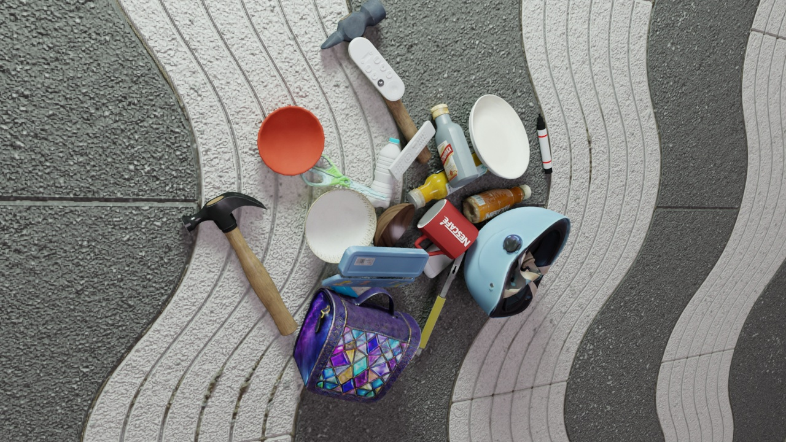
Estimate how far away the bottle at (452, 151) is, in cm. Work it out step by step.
Edge pixels: (438, 104), (465, 185)
Actual size across the view: about 16.7 cm
Size in pixels = sqrt((465 - 438)^2 + (185 - 104)^2) = 85 px
Focal length: about 560 px
Distance from the camera = focal length * actual size / size in pixels = 560 * 16.7 / 85 = 110.0 cm
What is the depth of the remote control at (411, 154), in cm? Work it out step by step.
Edge pixels: (432, 124), (393, 176)
Actual size across the view: about 12.4 cm
Size in pixels = sqrt((432 - 393)^2 + (176 - 124)^2) = 65 px
Distance from the camera = focal length * actual size / size in pixels = 560 * 12.4 / 65 = 106.8 cm
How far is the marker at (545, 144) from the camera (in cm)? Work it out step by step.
Edge pixels: (539, 113), (549, 174)
Actual size across the view: about 13.9 cm
Size in pixels = sqrt((549 - 539)^2 + (174 - 113)^2) = 62 px
Distance from the camera = focal length * actual size / size in pixels = 560 * 13.9 / 62 = 125.5 cm
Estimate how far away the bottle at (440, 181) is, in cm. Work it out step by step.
Edge pixels: (409, 203), (480, 161)
Actual size across the view: about 17.0 cm
Size in pixels = sqrt((480 - 409)^2 + (203 - 161)^2) = 82 px
Distance from the camera = focal length * actual size / size in pixels = 560 * 17.0 / 82 = 116.1 cm
